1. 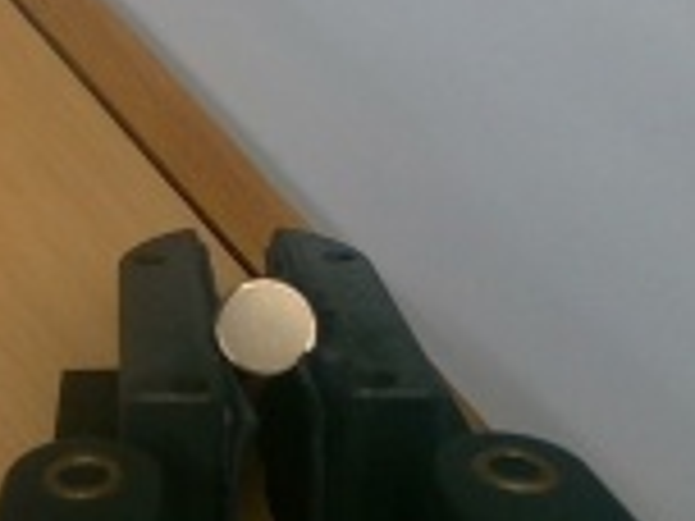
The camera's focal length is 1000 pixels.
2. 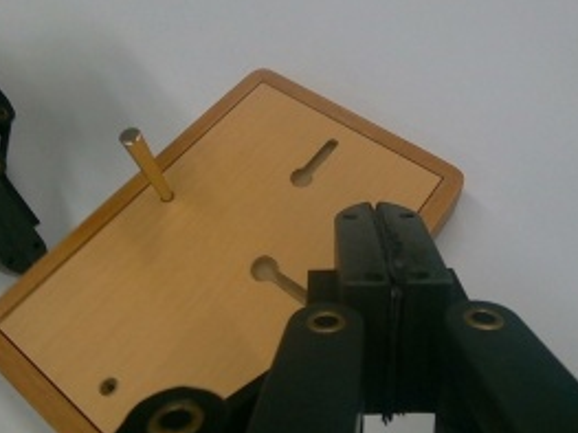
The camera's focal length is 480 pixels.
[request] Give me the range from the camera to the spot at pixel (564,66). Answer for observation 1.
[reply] approximately 7.0 in
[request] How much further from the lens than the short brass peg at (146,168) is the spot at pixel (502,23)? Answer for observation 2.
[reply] approximately 3.3 in
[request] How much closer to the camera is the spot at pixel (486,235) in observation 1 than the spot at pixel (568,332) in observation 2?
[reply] 1.0 in
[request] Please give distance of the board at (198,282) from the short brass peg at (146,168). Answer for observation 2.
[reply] approximately 2.0 in
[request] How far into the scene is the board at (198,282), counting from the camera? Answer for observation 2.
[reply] approximately 7.6 in
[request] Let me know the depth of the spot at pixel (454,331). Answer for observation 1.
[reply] approximately 6.2 in
